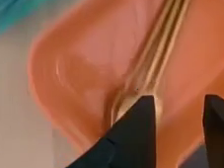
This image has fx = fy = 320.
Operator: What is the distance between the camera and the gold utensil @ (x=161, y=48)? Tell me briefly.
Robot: 0.276 meters, roughly.
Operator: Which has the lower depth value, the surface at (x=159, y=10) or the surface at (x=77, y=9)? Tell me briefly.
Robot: The surface at (x=77, y=9), by the look of it.
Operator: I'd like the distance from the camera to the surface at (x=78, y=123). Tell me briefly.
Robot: The camera is 0.248 meters from the surface at (x=78, y=123).
